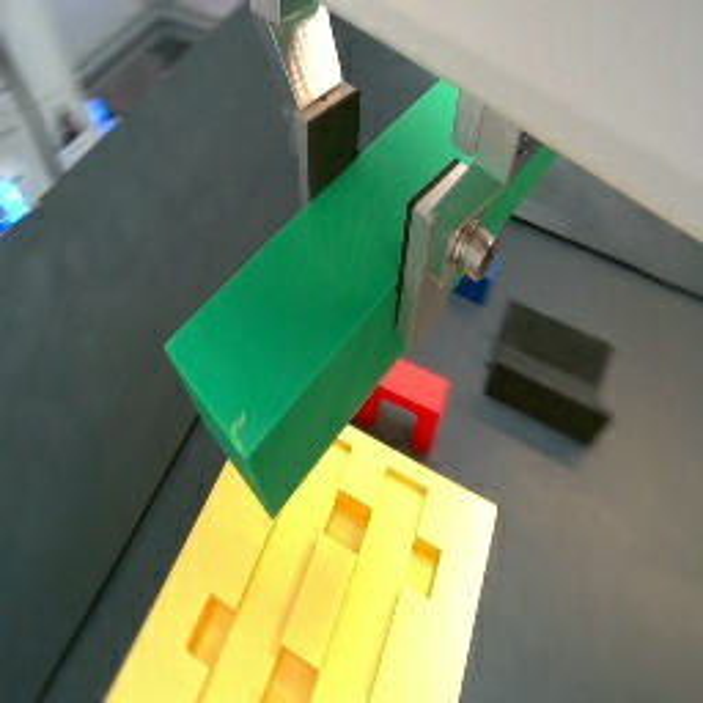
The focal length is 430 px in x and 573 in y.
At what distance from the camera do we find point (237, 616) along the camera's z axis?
340mm

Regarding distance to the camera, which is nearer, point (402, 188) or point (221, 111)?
point (402, 188)

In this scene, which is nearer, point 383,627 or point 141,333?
point 383,627

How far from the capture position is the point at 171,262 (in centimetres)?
44.9

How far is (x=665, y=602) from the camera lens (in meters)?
0.39

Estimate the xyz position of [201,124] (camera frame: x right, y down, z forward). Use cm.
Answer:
(-16.0, -19.6, 48.5)

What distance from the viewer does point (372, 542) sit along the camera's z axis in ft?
1.20

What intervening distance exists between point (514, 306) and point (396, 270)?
402mm

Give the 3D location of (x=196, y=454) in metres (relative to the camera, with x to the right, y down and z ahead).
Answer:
(-0.152, 0.078, 0.445)

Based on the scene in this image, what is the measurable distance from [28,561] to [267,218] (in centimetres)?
36.0

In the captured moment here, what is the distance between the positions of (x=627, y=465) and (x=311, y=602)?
34.7 cm

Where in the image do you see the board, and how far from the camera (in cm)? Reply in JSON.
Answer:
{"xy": [234, 591], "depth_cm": 33.7}

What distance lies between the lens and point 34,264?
363 millimetres

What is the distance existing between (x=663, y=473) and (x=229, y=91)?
0.58 metres

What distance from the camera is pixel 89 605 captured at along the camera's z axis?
0.37 meters

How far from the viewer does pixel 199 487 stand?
16.93 inches

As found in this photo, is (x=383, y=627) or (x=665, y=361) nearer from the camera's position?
(x=383, y=627)

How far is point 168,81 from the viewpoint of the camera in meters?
0.46
